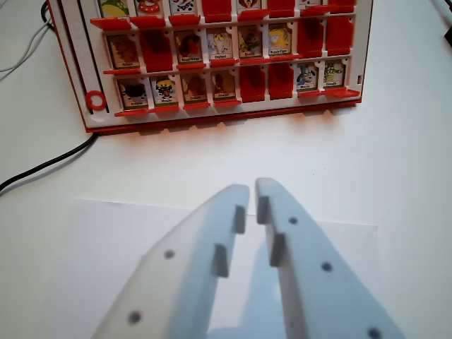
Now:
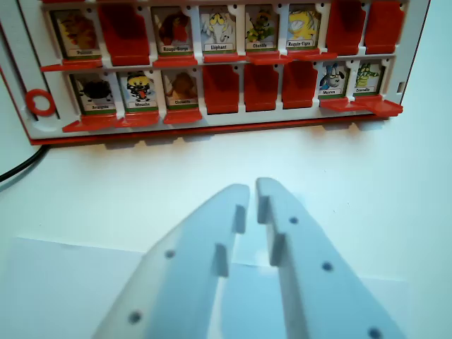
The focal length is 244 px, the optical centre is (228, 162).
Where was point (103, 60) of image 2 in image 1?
[141, 68]
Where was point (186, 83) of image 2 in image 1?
[197, 84]
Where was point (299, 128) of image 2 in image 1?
[285, 115]
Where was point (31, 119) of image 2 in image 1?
[88, 112]
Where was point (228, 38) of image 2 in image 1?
[227, 50]
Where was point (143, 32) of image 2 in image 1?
[168, 48]
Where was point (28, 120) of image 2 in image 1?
[86, 113]
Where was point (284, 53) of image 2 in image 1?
[267, 57]
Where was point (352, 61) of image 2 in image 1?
[319, 62]
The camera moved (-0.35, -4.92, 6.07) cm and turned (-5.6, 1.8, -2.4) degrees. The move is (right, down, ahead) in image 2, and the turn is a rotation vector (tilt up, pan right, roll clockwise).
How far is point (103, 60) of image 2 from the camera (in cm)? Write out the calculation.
Same point in image 1: (141, 68)
Lens distortion: small
Corrected for the turn = (141, 68) rotated by (5.6, -1.8, 2.4) degrees = (133, 34)
Disparity in x = 133 - 103 = 30 px
Pixels from centre = 133 - 228 = -95 px
Depth = (focal length × move right - pixels from centre × move ahead) / disparity = (244 × (-0.35) - (-95) × 6.07) / 30 = (-85.4 - (-576.65)) / 30 = 491.25 / 30 = 16.4 cm
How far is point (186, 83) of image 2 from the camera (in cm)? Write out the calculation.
Same point in image 1: (197, 84)
Lens distortion: small
Corrected for the turn = (197, 84) rotated by (5.6, -1.8, 2.4) degrees = (192, 55)
Disparity in y = 55 - 83 = -28 px
Pixels from centre = 55 - 162 = -107 px
Depth = (focal length × move down - pixels from centre × move ahead) / disparity = (244 × (-4.92) - (-107) × 6.07) / (-28) = (-1200.48 - (-649.49)) / (-28) = -550.99 / (-28) = 19.7 cm
